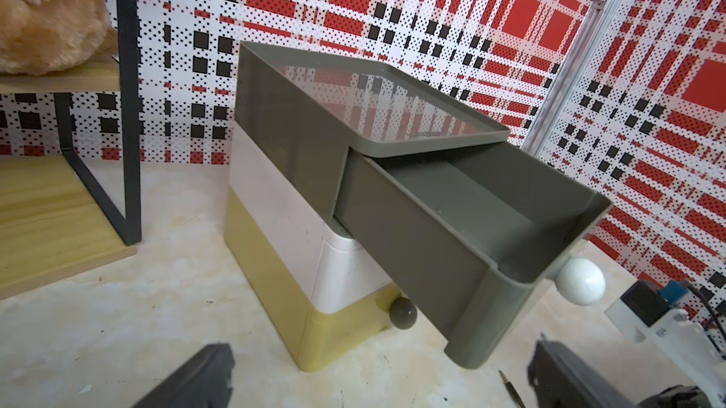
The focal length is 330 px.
Q1. Operator check: the drawer at (432, 234) left or right of TCP?
A1. Right, no doubt.

Q2. To center the tan plush toy on the gripper's axis, what sideways and vertical motion is required? No need to be exact.
A2. Move 8 inches to the left and 3 inches up.

Q3. How far forward, along the gripper's axis, is the tan plush toy from the tips of the jaws? No need to be exact.
A3. About 5 inches.

Q4. how far forward along the tool axis is the drawer at (432, 234) relative to the finger tips
No need to be exact.
A4. The drawer at (432, 234): 3 inches.

